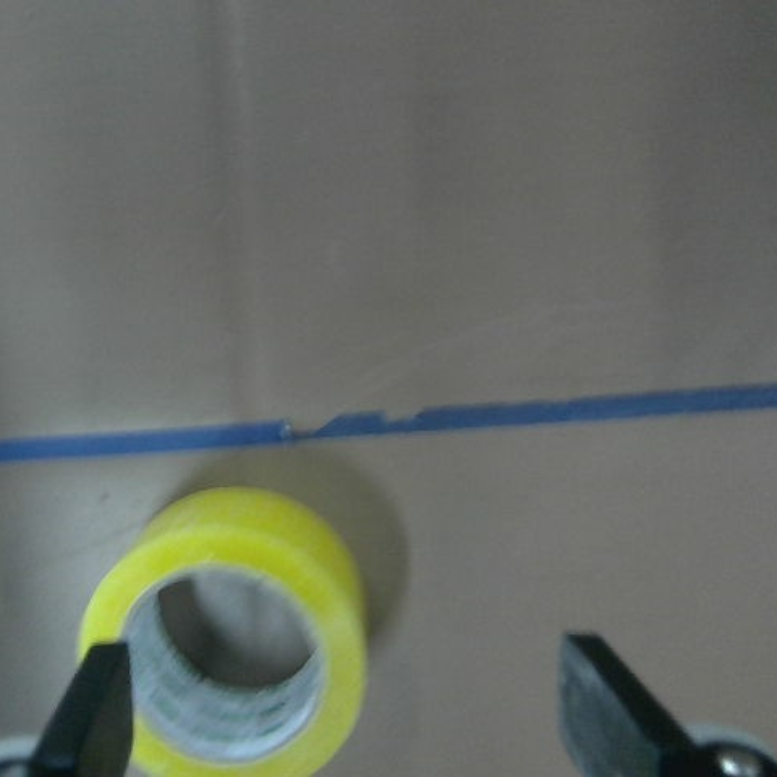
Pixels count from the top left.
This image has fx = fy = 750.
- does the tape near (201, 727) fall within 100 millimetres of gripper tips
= no
